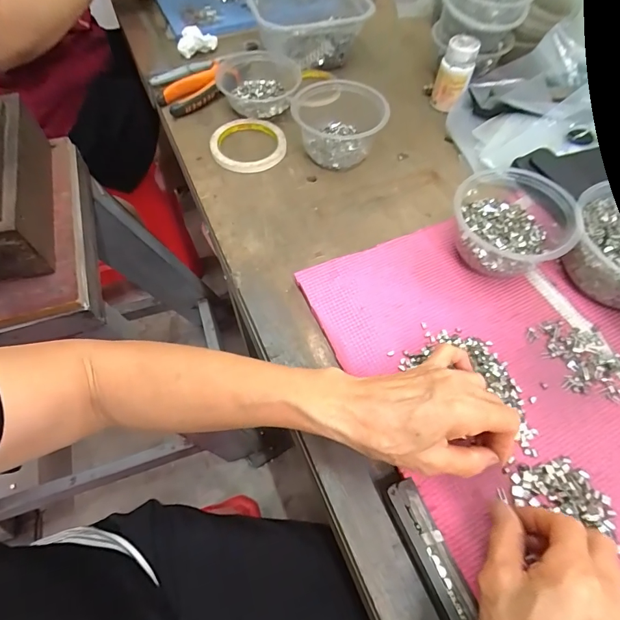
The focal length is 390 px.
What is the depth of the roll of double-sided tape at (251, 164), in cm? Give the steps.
Edge pixels: (209, 145), (287, 145)
Physical size ≈ 10.4 cm
Size in the image = 287 - 209 = 78 px
Depth = focal length × physical size / size in the image = 390 × 10.4 / 78 = 52.0 cm
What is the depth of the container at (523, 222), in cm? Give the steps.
Edge pixels: (454, 222), (577, 222)
Physical size ≈ 12.6 cm
Size in the image = 577 - 454 = 123 px
Depth = focal length × physical size / size in the image = 390 × 12.6 / 123 = 40.0 cm
